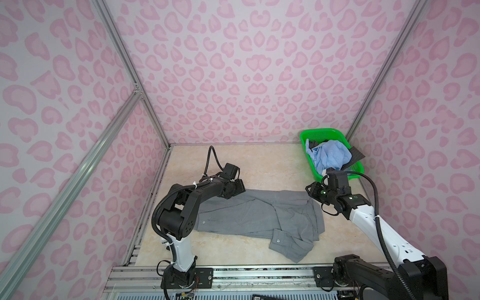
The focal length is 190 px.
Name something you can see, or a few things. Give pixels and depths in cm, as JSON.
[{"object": "black shirt in basket", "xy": [356, 156], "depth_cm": 100.9}]
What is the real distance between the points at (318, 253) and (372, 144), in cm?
65.4
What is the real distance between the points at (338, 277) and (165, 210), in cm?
64.5
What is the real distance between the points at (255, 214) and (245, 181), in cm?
21.1
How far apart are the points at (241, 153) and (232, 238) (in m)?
0.519
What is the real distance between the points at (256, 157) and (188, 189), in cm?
65.6
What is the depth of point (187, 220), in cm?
49.8
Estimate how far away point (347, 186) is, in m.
0.638
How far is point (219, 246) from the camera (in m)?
0.833
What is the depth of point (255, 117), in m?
1.117
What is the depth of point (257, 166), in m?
1.119
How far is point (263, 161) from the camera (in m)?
1.140
